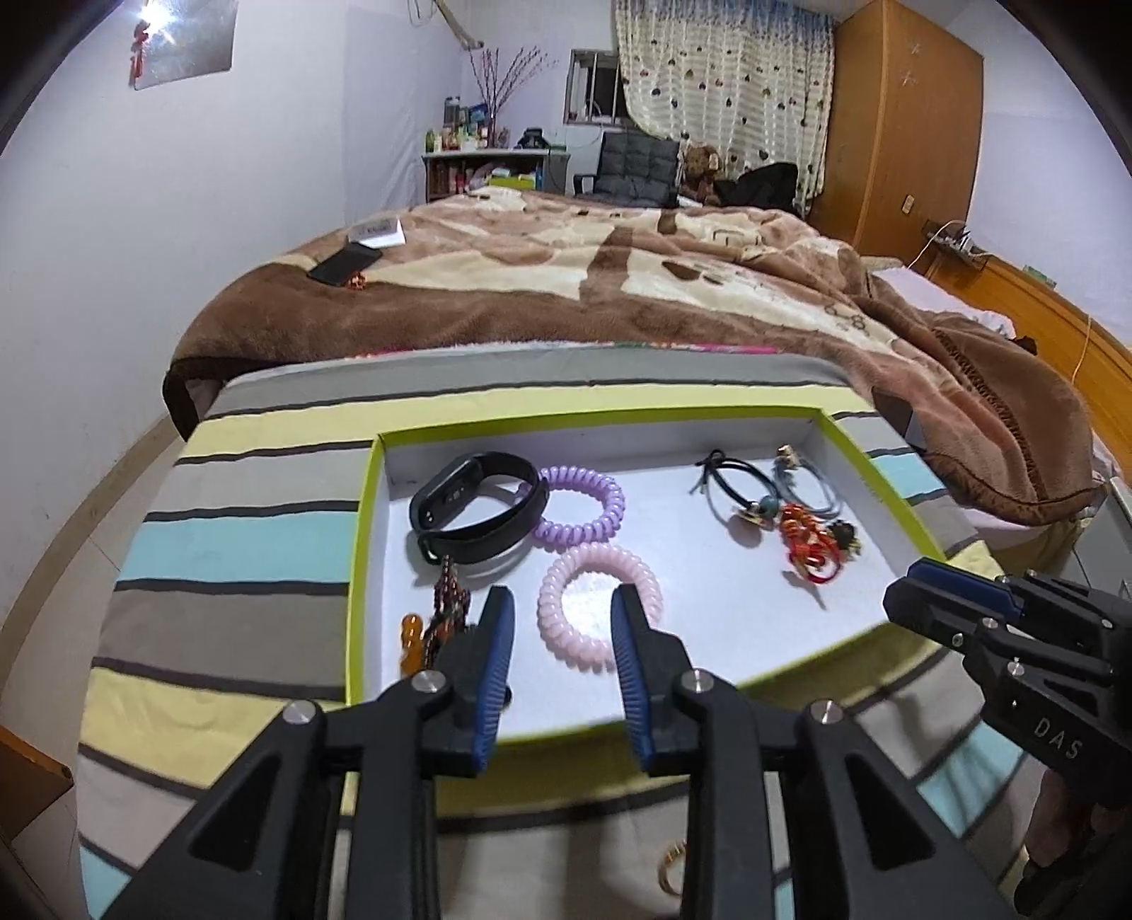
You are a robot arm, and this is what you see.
- Find the black wristband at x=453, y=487 in the camera frame (x right, y down, z forward) and report its coordinates in cm.
= (-5.0, 0.1, 20.2)
